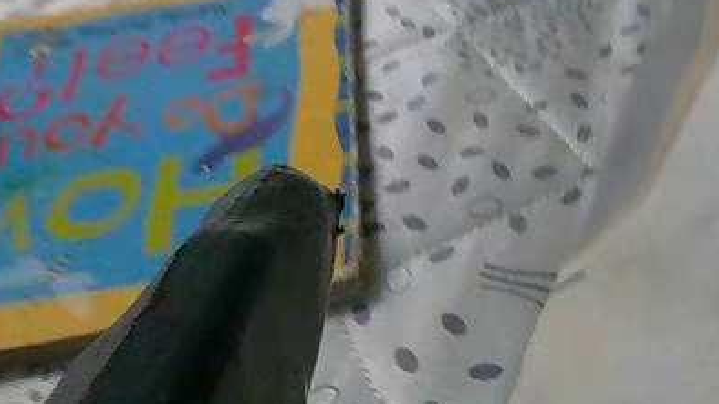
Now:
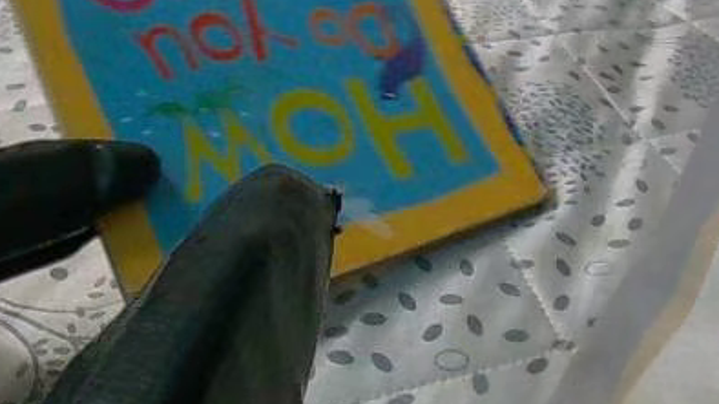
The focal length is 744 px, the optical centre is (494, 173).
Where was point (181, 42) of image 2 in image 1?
moved
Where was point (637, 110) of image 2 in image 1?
out of view
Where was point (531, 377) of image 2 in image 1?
[568, 207]
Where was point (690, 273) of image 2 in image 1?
[709, 22]
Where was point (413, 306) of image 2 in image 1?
[435, 166]
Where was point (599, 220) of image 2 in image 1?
[606, 51]
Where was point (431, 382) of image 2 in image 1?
[469, 231]
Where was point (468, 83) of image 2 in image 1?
moved
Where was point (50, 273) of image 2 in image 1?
hidden
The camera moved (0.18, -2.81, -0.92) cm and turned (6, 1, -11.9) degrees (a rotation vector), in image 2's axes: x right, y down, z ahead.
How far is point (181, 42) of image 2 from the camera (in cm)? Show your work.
Same point in image 1: it moved, so can't triangulate
Depth by eye: about 27.0 cm
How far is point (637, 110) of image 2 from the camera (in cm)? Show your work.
Same point in image 1: out of view, so can't triangulate
Depth by eye: about 38.1 cm
